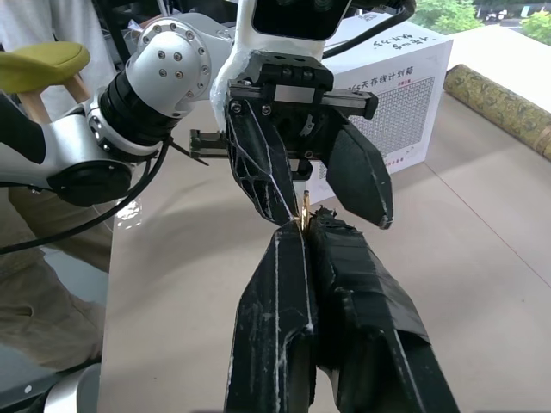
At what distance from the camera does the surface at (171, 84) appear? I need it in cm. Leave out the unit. 23.7
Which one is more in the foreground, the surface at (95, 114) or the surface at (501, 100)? surface at (95, 114)
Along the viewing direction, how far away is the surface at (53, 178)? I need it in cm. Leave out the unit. 26.0
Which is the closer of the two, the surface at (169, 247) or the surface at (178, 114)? surface at (178, 114)
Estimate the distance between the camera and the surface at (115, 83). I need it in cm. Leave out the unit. 25.8
